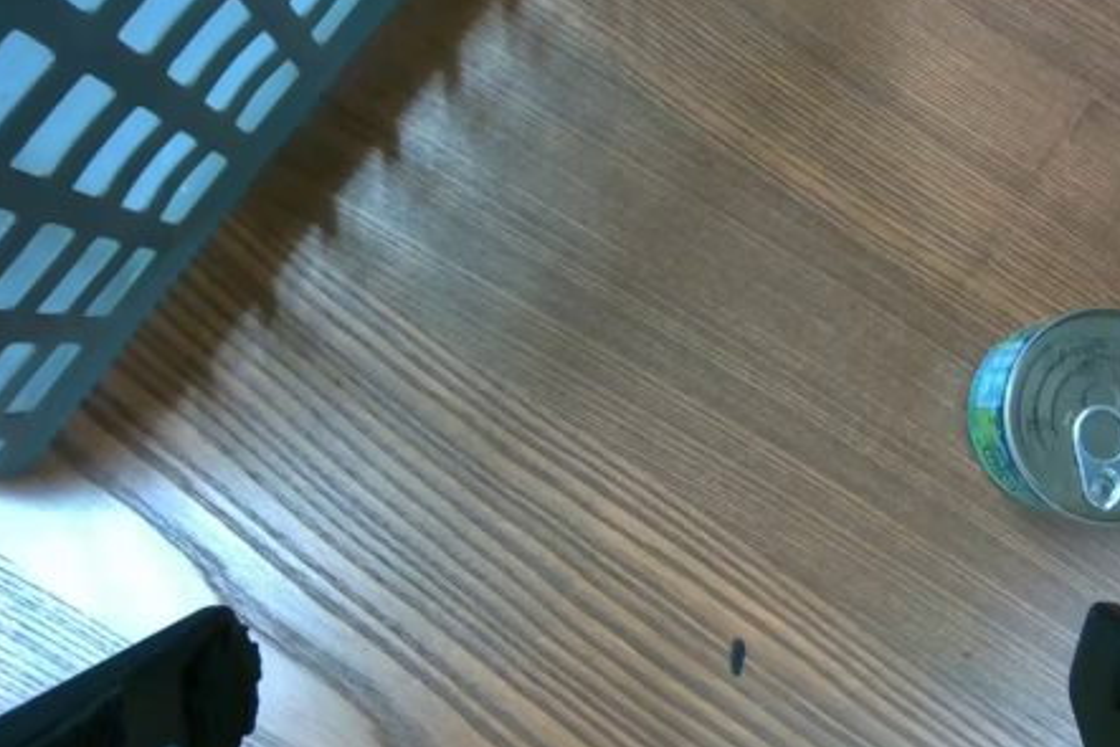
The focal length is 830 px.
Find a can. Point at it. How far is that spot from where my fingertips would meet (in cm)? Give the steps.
Where the fingertips would meet: at (656, 652), depth: about 9.5 cm
Can: at (1088, 398), depth: about 28.2 cm
Ahead = object depth - fingertip depth = 28.2 - 9.5 = 18.7 cm
Right of the fingertips: about 14.7 cm
Down from the fingertips: about -2.1 cm
Distance = sqrt(ahead^2 + right^2 + down^2) = sqrt(18.7^2 + 14.7^2 + (-2.1)^2) = 23.9 cm
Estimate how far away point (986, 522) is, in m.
0.310
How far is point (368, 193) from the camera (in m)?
0.306
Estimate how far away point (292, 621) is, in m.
0.295
